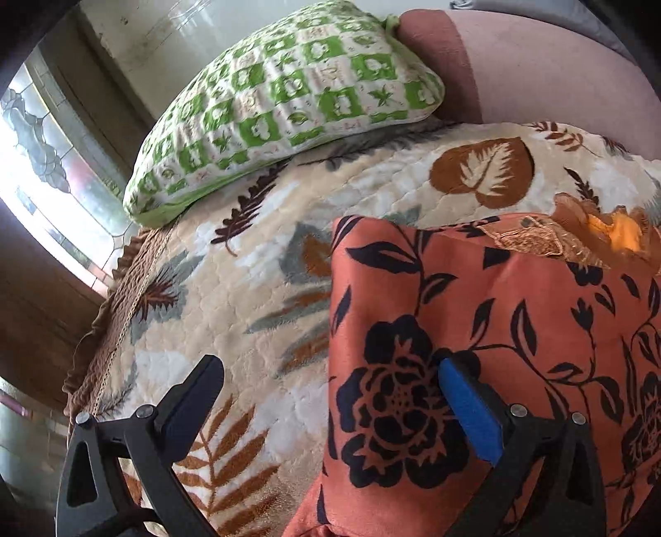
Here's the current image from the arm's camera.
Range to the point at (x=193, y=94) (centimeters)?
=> 24.3
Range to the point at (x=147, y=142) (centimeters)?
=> 31.5
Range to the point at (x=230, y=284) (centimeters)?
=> 22.3
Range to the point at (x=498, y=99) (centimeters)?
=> 24.0
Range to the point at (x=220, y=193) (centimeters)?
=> 33.6
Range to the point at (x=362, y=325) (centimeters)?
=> 10.8
